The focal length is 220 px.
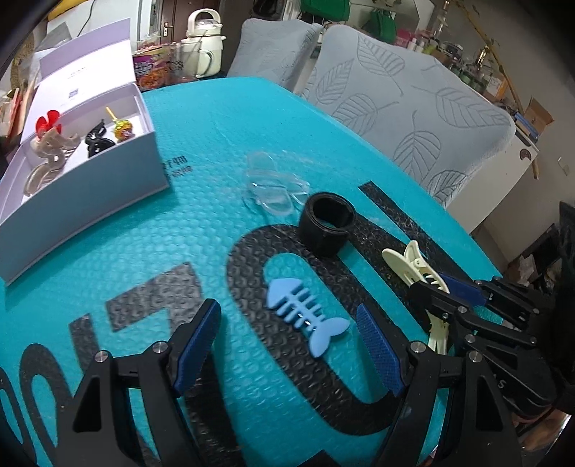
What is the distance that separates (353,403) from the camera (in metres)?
0.104

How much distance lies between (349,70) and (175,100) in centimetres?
34.9

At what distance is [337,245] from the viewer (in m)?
0.152

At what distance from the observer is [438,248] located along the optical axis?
0.185 metres

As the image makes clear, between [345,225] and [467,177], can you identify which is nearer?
[345,225]

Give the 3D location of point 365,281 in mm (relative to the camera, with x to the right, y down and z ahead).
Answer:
(59, 29, 156)

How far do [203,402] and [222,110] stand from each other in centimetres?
33.6

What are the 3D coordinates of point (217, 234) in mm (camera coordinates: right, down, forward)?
(-50, -7, 156)

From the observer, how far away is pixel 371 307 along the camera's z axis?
10.5cm

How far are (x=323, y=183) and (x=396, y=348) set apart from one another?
171 millimetres

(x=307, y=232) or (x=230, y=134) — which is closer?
(x=307, y=232)

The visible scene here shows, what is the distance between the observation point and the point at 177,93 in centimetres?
28.7

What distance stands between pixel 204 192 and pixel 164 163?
6.8 centimetres

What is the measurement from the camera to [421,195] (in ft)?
0.737

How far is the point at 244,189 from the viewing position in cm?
18.5

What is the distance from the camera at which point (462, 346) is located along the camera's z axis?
0.082 metres

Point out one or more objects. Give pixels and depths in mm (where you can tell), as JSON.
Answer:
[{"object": "black coiled band", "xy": [325, 224]}, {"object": "open white box", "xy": [90, 190]}, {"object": "yellow-stemmed trinket", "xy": [120, 128], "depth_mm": 184}, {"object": "black clip", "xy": [96, 140]}, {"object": "red flower clip", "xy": [47, 124]}]
